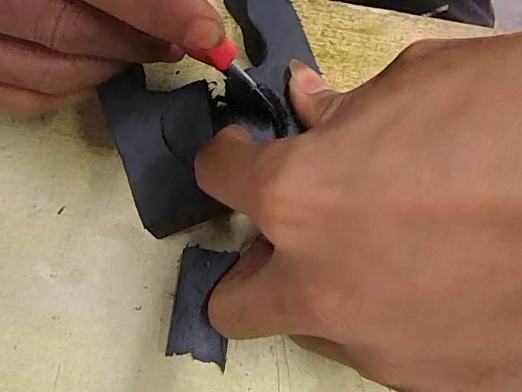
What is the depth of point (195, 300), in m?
0.14
